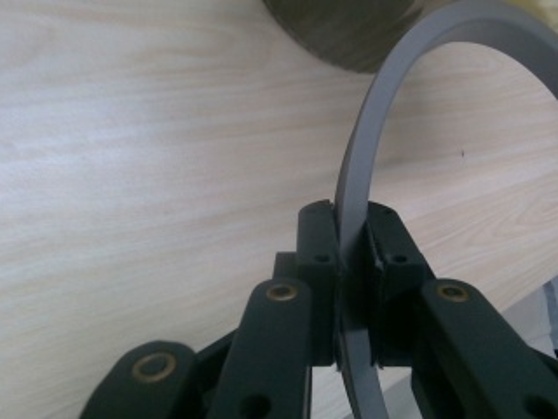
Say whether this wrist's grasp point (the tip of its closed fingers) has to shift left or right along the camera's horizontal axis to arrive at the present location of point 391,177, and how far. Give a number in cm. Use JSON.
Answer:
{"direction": "right", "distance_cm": 6.9}

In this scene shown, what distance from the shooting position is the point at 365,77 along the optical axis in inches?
11.33

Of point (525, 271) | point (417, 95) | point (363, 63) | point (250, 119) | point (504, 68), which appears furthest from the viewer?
point (504, 68)

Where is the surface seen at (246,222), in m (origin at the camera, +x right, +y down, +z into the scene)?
(-0.019, 0.008, 0.229)

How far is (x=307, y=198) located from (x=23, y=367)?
17.0 cm

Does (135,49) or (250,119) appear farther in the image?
(250,119)

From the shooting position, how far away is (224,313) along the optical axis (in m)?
0.22

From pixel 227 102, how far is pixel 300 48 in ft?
0.24

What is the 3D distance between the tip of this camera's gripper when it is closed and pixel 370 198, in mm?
172

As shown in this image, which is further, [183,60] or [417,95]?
[417,95]

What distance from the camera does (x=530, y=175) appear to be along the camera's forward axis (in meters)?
0.39

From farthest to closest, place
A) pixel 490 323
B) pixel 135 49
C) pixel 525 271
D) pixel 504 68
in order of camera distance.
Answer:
pixel 504 68
pixel 525 271
pixel 135 49
pixel 490 323

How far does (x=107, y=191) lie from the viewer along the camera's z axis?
0.20 m

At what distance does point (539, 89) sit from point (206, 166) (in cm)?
41.3

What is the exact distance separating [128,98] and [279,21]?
4.53 inches

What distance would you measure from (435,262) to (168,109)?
0.752ft

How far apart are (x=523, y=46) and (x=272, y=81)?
144 millimetres

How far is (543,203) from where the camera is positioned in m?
0.39

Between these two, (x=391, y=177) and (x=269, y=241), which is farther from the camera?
(x=391, y=177)

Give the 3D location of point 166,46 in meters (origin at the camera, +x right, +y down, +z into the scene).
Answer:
(-0.063, -0.092, 0.219)

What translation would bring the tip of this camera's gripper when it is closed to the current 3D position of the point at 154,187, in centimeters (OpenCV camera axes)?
(-8.5, -1.9, 9.5)

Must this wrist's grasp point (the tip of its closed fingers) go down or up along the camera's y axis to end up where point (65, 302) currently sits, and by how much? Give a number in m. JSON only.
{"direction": "down", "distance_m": 0.036}

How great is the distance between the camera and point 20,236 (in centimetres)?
17.9

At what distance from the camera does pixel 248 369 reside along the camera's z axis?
0.05 metres

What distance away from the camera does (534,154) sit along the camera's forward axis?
1.290 feet

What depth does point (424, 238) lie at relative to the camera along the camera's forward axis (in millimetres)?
298

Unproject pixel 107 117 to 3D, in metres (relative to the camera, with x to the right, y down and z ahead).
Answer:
(-0.087, -0.047, 0.201)
